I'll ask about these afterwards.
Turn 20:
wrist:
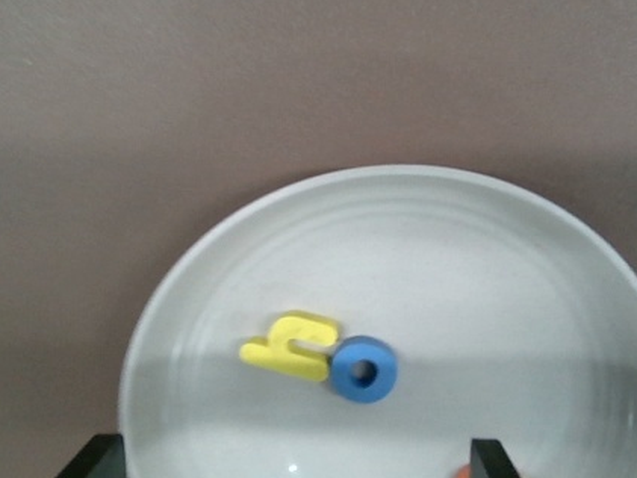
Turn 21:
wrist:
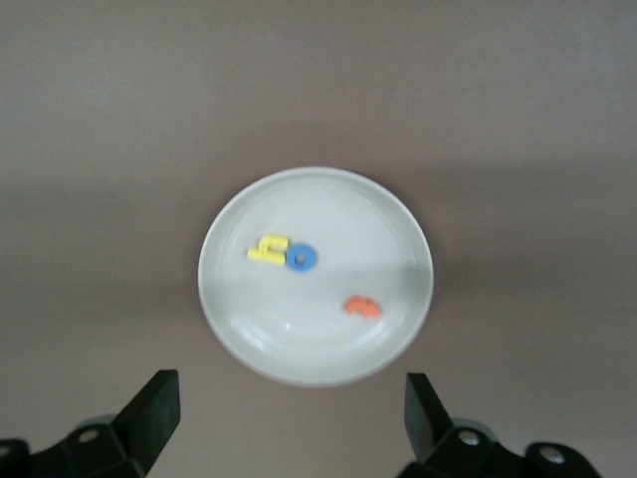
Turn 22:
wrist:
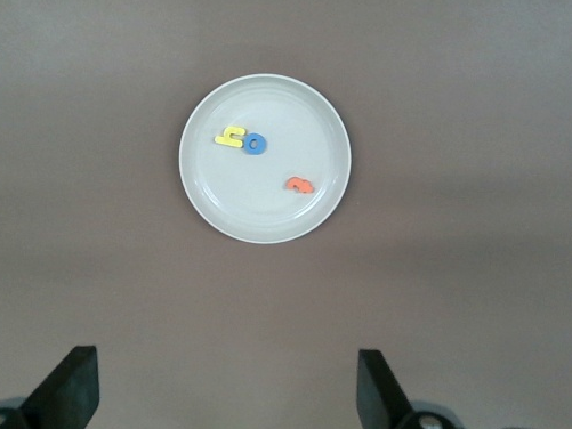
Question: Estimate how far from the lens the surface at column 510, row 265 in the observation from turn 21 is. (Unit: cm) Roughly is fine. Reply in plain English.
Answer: From the lens, the surface at column 510, row 265 in the observation from turn 21 is about 35 centimeters away.

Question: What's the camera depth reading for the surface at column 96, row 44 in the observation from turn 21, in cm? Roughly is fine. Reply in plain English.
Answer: Measured from the camera, the surface at column 96, row 44 in the observation from turn 21 is 29 centimeters away.

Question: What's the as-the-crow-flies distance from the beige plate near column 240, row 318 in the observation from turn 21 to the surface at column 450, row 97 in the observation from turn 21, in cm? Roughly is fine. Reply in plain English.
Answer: The beige plate near column 240, row 318 in the observation from turn 21 and the surface at column 450, row 97 in the observation from turn 21 are 26 centimeters apart.

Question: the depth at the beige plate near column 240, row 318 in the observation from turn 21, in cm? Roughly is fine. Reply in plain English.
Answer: Along the camera's viewing axis, the beige plate near column 240, row 318 in the observation from turn 21 is 35 centimeters out.

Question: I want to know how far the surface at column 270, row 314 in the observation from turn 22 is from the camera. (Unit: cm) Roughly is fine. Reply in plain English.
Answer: Looking through the camera, the surface at column 270, row 314 in the observation from turn 22 is about 59 centimeters away.

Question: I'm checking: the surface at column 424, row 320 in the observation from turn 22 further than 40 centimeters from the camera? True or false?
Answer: true

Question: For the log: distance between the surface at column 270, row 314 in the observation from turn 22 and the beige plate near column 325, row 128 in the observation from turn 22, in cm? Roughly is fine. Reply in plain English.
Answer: Going straight from the surface at column 270, row 314 in the observation from turn 22 to the beige plate near column 325, row 128 in the observation from turn 22 covers 25 centimeters.

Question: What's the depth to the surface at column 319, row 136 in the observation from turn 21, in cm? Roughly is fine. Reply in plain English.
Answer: The scene depth at the surface at column 319, row 136 in the observation from turn 21 is 31 centimeters.

